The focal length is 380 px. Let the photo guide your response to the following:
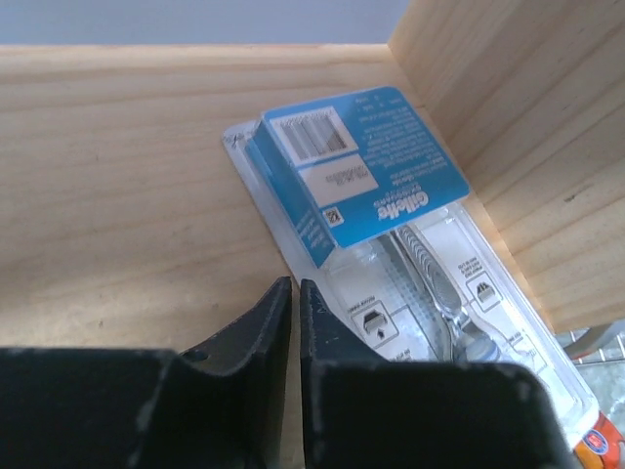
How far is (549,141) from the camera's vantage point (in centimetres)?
16.7

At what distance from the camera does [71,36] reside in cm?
17.2

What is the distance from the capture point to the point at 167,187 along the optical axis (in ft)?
0.512

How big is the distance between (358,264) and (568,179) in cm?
9.7

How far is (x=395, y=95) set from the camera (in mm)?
181

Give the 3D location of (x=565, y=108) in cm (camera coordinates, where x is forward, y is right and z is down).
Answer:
(15.8, 10.6, -5.3)

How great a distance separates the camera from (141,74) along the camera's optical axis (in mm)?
175

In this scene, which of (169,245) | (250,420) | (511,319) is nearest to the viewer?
(250,420)

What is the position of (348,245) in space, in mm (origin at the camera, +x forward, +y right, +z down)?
(138, 13, 3)

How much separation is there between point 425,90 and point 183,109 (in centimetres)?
13.8

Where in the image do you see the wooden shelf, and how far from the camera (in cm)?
[117, 166], 15.3 cm

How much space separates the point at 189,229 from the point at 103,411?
12.6 cm

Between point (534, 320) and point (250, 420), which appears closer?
point (250, 420)

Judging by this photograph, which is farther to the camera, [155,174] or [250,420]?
[155,174]

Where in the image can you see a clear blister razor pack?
(391, 244)

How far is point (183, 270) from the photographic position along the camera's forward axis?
0.144 m

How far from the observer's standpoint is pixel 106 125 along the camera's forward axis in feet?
0.522

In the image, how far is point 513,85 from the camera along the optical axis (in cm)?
17.7

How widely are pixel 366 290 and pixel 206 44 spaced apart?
0.149 meters
